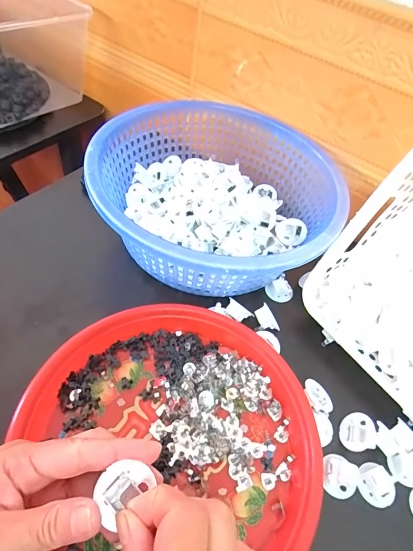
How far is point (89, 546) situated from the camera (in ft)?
0.815

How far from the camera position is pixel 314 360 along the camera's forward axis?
1.273 feet

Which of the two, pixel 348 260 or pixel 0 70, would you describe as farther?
pixel 0 70

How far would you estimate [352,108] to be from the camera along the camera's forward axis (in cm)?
40.8

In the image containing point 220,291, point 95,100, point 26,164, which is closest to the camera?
point 220,291

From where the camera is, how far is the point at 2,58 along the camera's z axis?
592 mm

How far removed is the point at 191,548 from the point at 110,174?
363 millimetres

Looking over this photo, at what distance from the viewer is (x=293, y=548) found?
0.803 ft

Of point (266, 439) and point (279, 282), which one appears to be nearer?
point (266, 439)

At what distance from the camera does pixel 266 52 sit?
43.2 centimetres

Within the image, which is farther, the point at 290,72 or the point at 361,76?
the point at 290,72

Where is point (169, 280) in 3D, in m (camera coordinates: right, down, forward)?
(-0.040, 0.005, 0.379)

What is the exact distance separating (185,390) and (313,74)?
38.5 cm

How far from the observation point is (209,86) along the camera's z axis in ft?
1.609

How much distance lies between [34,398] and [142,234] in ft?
0.531

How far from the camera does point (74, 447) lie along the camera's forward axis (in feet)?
0.648

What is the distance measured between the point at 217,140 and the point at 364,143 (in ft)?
0.621

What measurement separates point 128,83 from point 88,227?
258 millimetres

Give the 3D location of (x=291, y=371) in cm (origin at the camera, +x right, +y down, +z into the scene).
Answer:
(8.2, 9.2, 33.8)

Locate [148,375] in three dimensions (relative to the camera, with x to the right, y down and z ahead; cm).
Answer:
(-5.5, 9.4, 33.3)

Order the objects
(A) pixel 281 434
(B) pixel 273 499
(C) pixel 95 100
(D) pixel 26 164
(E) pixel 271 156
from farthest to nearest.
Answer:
(C) pixel 95 100 → (D) pixel 26 164 → (E) pixel 271 156 → (A) pixel 281 434 → (B) pixel 273 499

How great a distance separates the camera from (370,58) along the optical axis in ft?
1.227

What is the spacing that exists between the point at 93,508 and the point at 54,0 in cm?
65.0
